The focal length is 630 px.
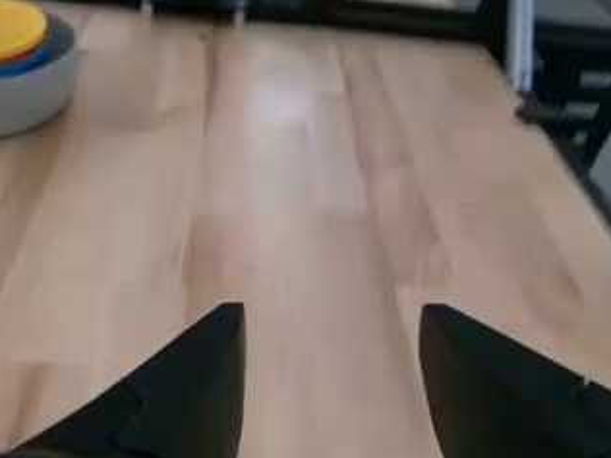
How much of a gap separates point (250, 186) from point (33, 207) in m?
0.16

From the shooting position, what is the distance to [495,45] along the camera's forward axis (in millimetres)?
784

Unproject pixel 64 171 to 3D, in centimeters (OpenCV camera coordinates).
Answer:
(-18.8, -4.5, 48.0)

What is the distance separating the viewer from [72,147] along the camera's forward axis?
50.4 cm

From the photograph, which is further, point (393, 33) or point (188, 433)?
point (393, 33)

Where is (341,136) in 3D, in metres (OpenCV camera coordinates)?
(0.032, -0.085, 0.578)

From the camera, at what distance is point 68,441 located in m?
0.06

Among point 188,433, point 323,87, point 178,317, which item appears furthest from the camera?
point 323,87

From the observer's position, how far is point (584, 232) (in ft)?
1.69

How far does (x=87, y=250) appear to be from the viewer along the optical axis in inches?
16.47

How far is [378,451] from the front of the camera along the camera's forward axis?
1.101 ft

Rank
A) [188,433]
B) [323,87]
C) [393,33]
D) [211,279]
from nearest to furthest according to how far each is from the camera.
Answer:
[188,433] < [211,279] < [323,87] < [393,33]

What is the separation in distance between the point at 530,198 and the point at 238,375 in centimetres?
49.4

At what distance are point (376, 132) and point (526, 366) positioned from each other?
525 millimetres

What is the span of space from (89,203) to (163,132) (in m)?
0.12

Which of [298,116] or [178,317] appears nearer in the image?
[178,317]

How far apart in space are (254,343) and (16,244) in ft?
0.58

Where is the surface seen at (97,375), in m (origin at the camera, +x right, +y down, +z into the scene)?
(-0.116, 0.082, 0.344)

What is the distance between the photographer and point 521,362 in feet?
0.27

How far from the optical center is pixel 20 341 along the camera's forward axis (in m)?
0.35

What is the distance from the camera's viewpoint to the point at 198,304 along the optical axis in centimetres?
39.6

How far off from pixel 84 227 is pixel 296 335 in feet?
0.56

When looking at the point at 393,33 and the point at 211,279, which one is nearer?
the point at 211,279
